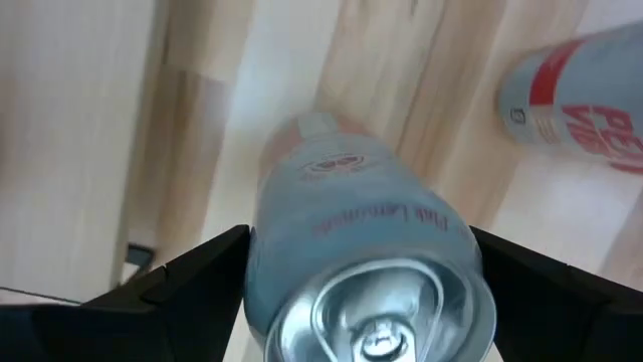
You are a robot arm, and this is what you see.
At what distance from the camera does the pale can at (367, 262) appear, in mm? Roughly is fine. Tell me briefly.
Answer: Estimated at 67 mm.
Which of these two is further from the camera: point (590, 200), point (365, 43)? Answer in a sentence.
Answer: Point (590, 200) is further.
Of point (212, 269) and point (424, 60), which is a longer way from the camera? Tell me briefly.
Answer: Point (424, 60).
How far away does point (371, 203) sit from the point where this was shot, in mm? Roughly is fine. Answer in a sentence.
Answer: It's roughly 76 mm from the lens.
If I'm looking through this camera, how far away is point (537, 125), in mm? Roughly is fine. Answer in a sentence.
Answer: It's 161 mm away.
